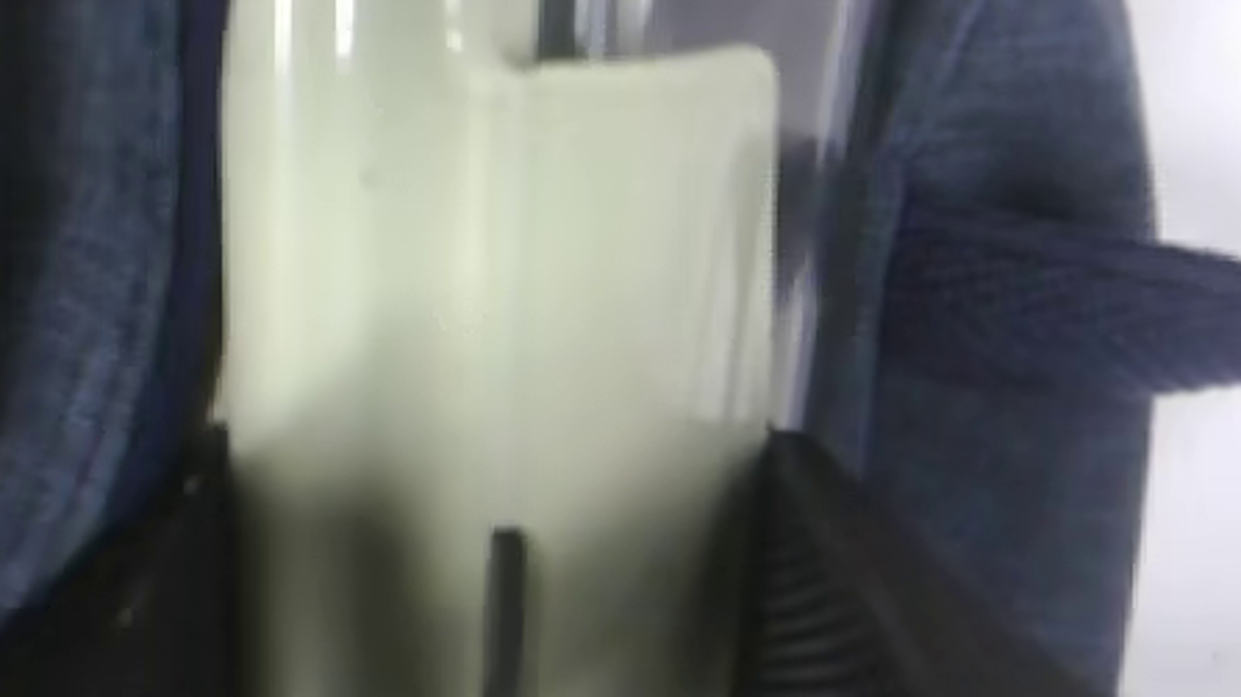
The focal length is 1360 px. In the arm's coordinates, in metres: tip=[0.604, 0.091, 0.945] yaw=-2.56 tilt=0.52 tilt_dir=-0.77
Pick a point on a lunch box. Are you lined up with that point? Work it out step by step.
Lunch box: pixel (498, 354)
Spot straight below the gripper: (487, 532)
Error right in the image ~ 0.004 m
Error up in the image ~ 0.015 m
Image right, in the arm's axes = (cos(yaw), sin(yaw)) = (cos(-2.56), sin(-2.56)) = (-0.836, -0.549)
Image up, in the arm's axes = (-sin(yaw), cos(yaw)) = (0.549, -0.836)
Move = error right * image right + error up * image up = 0.004 * (-0.836, -0.549) + 0.015 * (0.549, -0.836) = (0.005, -0.015) m
Target = tip + move = (0.604, 0.091) + (0.005, -0.015) = (0.609, 0.076) m
Distance to move = sqrt(0.005**2 + (-0.015)**2) = 0.016 m
Lined up (within 0.02 m)? 0.016 < 0.02, so yes
